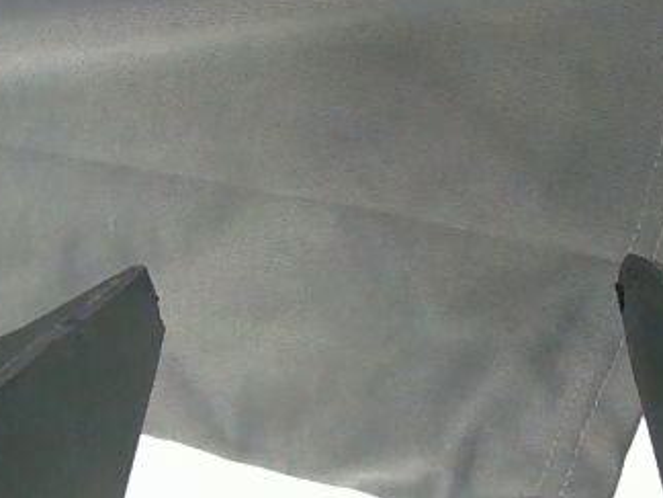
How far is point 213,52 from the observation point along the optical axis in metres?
0.218

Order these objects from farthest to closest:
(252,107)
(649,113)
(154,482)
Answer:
(154,482) → (252,107) → (649,113)

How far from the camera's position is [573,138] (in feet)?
0.645

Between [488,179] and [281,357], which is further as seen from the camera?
[281,357]

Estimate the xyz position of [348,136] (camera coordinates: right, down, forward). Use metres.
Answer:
(0.005, -0.031, 0.215)

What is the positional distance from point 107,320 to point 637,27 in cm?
13.7

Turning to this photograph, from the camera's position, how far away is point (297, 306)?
234 mm

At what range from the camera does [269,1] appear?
208 millimetres

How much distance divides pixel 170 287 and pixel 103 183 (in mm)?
37

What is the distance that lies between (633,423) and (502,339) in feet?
0.139

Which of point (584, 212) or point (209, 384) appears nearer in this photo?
point (584, 212)

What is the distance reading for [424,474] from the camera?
24.0 centimetres

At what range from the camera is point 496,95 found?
7.83 inches

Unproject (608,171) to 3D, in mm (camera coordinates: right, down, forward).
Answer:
(70, -20, 196)

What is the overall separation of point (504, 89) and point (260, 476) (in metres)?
0.145

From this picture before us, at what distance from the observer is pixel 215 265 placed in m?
0.239

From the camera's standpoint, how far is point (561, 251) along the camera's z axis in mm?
207

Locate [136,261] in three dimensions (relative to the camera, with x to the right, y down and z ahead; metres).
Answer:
(-0.058, 0.003, 0.247)

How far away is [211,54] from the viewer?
218 mm

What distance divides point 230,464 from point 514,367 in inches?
3.92

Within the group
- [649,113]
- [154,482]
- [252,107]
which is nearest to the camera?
[649,113]

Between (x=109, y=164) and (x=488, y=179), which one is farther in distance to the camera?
(x=109, y=164)

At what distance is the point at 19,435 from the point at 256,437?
6.22 inches
